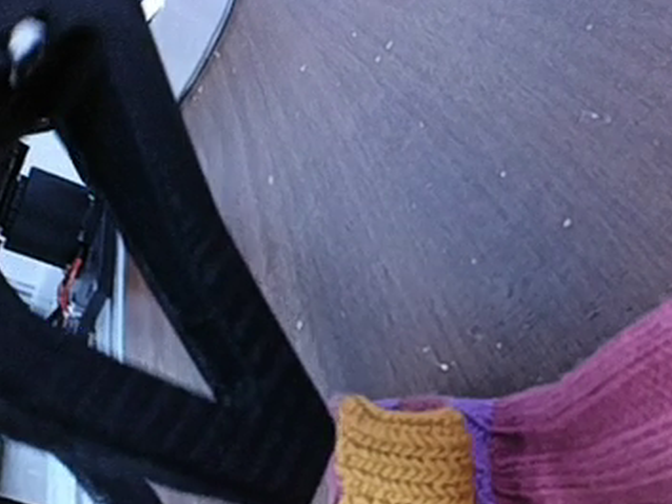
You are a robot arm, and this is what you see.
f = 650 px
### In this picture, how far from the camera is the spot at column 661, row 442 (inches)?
2.8 in.

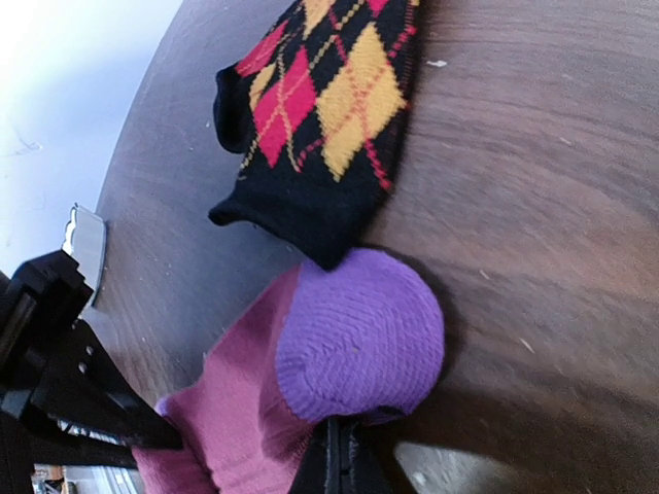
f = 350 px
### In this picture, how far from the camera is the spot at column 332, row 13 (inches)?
4.9 in.

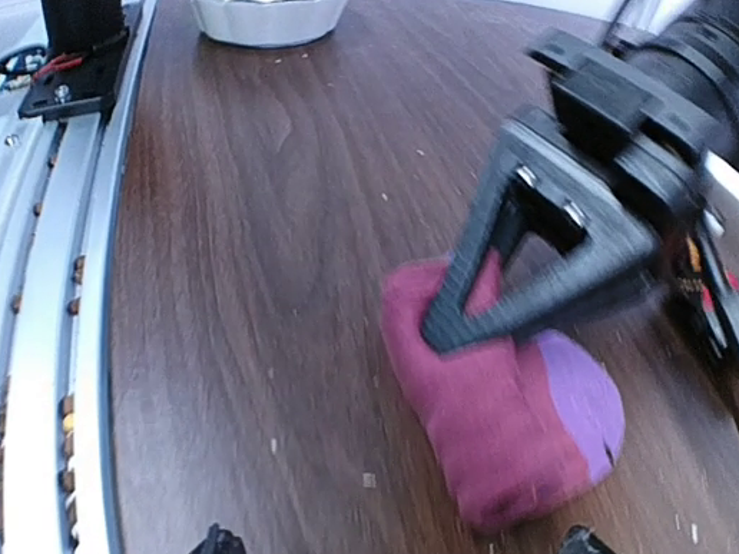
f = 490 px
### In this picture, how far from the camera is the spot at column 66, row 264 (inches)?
7.5 in.

